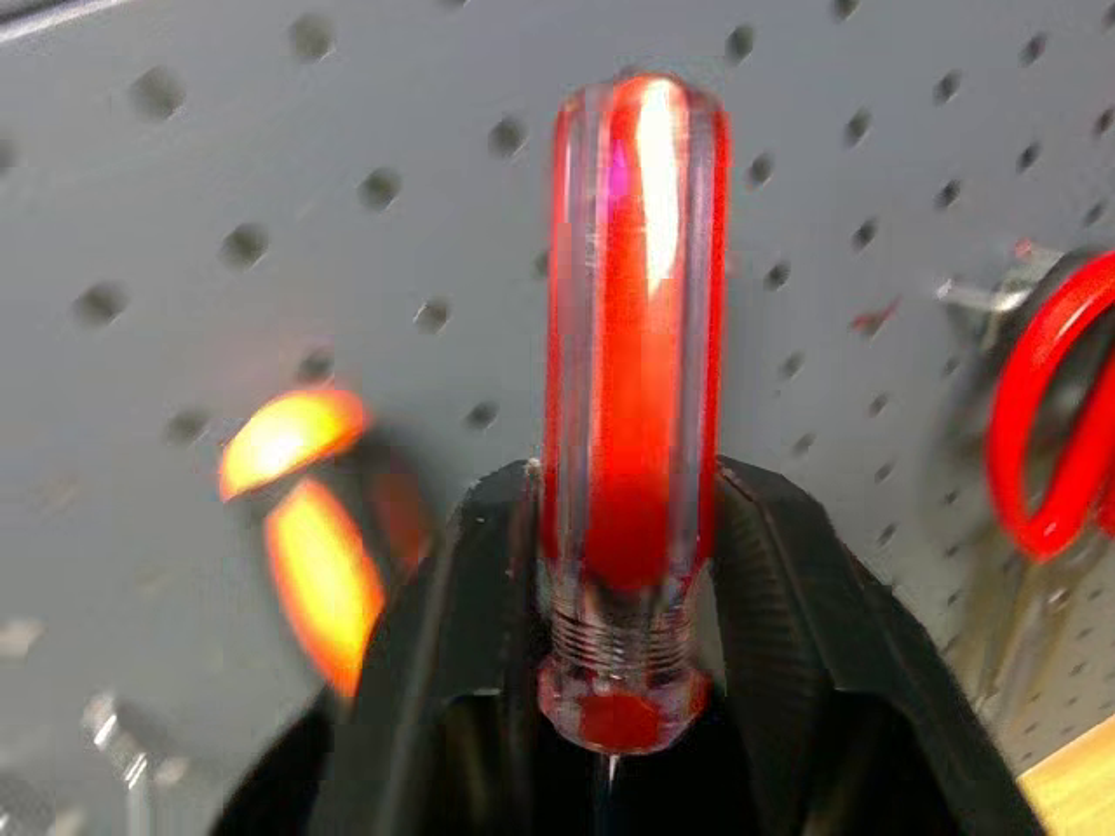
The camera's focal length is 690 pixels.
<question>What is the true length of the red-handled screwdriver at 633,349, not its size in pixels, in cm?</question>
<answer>roughly 8.5 centimeters</answer>
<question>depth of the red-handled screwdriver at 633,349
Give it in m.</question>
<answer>roughly 0.079 meters</answer>
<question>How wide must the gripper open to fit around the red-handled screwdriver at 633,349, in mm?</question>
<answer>roughly 22 millimeters</answer>
